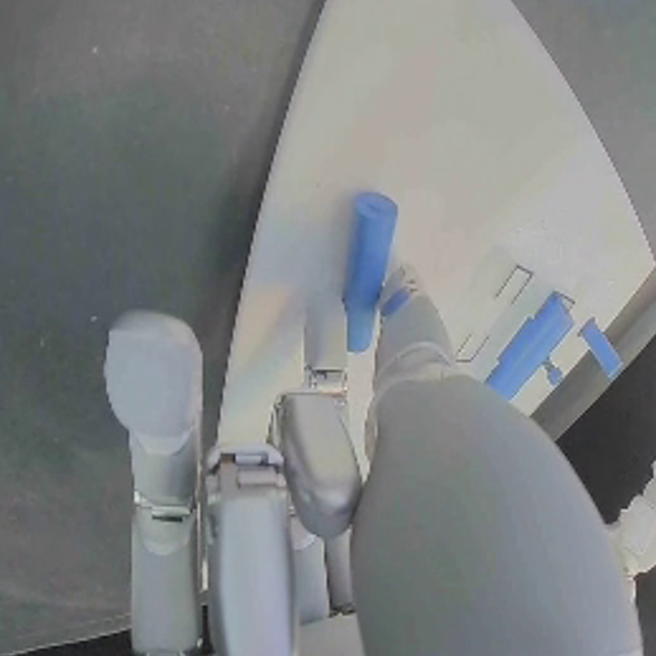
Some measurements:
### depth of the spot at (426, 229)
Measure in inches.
About 5.1 in from the camera.

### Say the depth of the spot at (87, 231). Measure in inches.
Approximately 3.4 in.

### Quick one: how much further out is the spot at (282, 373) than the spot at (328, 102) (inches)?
I'd say 2.3 in.

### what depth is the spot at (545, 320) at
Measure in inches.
6.5 in.

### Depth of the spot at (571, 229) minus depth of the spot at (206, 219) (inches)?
By about 2.4 in.

